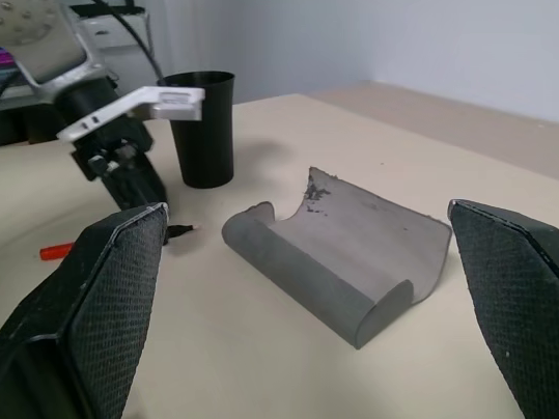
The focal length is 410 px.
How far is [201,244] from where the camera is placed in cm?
35.2

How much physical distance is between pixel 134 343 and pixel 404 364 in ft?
0.64

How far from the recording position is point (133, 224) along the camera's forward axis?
7.9 centimetres

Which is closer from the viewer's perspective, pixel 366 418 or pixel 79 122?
pixel 366 418

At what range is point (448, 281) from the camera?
0.970 ft

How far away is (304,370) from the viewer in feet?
0.77

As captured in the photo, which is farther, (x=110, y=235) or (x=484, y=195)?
(x=484, y=195)

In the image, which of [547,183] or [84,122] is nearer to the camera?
[84,122]

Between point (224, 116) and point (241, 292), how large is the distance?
21.0 centimetres

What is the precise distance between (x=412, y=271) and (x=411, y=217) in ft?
0.13

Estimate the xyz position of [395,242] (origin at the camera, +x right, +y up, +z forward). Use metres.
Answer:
(0.092, -0.026, 0.325)

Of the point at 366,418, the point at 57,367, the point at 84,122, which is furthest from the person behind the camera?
the point at 84,122

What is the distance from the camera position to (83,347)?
0.06 meters

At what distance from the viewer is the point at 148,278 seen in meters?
0.09

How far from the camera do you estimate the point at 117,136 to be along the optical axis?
0.31 metres

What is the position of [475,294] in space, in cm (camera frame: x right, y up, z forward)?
(4.3, -1.8, 9.0)

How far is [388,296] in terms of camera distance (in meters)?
0.25

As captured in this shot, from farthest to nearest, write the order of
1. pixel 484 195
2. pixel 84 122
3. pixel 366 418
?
1. pixel 484 195
2. pixel 84 122
3. pixel 366 418

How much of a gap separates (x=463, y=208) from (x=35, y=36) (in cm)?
31.7

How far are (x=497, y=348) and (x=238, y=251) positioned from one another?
264mm

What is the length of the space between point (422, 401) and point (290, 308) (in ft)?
0.33

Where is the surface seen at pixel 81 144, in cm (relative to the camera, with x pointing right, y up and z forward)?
(-15.6, 5.1, 31.4)

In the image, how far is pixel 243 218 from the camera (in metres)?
0.33
